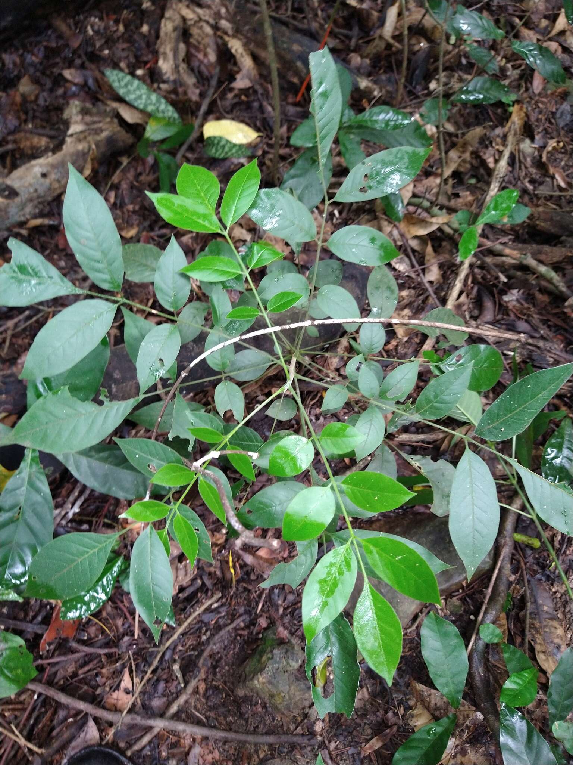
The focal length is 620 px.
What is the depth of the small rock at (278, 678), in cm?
67.8
